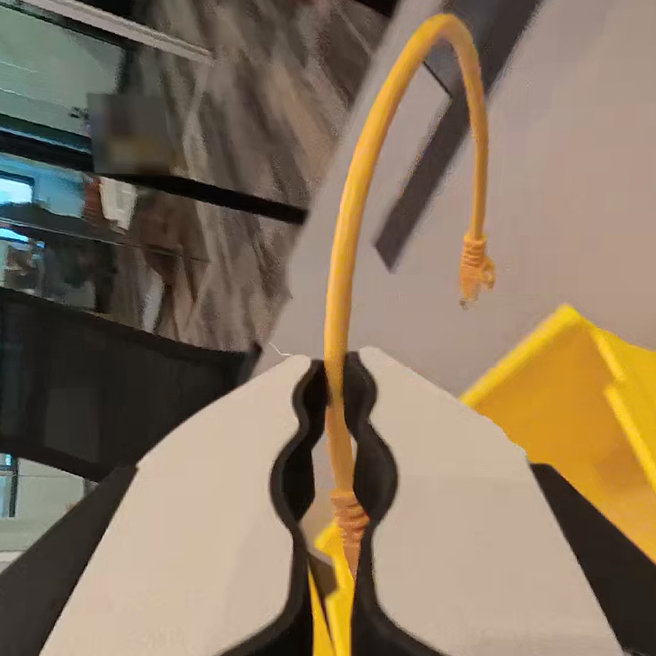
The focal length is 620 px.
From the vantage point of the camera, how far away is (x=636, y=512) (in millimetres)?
284

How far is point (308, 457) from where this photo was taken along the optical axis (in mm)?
99

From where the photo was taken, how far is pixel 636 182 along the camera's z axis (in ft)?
1.073

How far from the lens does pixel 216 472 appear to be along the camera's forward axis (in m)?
0.091

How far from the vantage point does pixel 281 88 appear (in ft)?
9.449

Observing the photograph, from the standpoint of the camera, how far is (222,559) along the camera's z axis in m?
0.075

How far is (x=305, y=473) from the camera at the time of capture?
0.099m

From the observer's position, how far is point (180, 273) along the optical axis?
408.4 cm
